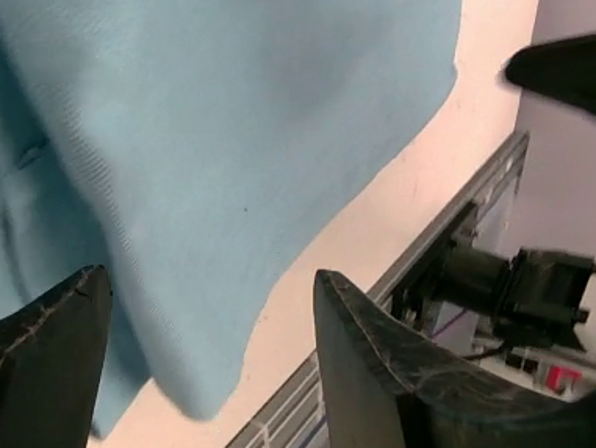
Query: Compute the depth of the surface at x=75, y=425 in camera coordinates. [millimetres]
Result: approximately 117 millimeters
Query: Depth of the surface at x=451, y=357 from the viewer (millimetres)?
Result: approximately 94 millimeters
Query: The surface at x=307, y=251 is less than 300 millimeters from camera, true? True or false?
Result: false
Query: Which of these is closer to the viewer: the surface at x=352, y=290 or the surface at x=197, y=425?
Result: the surface at x=352, y=290
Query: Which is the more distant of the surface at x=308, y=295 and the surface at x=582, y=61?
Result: the surface at x=308, y=295
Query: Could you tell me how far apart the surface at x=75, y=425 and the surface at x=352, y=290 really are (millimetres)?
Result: approximately 61 millimeters
